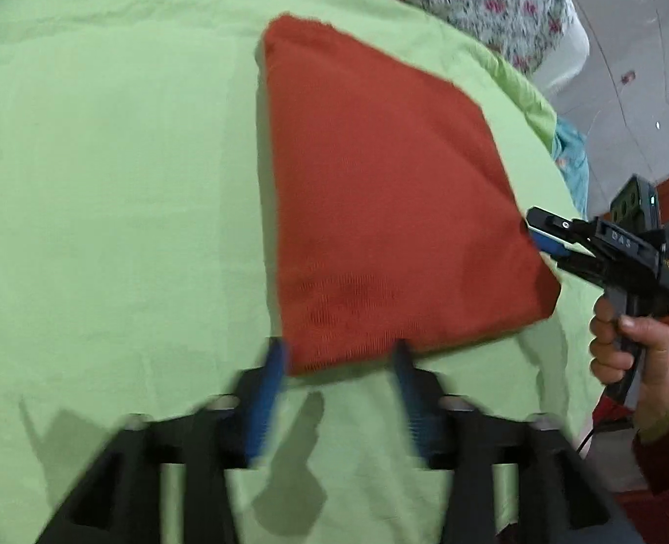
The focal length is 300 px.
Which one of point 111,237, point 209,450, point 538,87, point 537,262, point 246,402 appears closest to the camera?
point 209,450

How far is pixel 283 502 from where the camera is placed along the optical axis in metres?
0.14

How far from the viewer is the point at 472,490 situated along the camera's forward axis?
4.7 centimetres

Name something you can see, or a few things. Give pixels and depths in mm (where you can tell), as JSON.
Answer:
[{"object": "tiled floor", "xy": [649, 65]}, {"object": "rust-orange knitted garment", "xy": [384, 213], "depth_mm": 180}, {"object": "light green sheet", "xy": [100, 183], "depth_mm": 132}]

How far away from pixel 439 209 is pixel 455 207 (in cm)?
1.8

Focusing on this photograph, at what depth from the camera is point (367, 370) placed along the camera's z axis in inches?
7.33

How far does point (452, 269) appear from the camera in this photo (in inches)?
7.76

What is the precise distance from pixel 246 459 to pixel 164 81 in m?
0.23

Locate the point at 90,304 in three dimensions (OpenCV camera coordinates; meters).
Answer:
(-0.126, 0.018, 0.118)

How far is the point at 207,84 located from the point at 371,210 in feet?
0.51

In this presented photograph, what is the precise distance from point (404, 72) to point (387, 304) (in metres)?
0.22

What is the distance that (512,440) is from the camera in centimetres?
6.4

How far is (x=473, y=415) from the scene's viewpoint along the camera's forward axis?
0.07 m

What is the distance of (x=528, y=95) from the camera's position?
1.709ft

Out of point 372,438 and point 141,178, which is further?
point 372,438

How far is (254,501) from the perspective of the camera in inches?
5.01

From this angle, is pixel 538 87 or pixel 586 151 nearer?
pixel 538 87

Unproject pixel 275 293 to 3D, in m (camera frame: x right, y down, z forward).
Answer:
(-0.034, 0.012, 0.171)
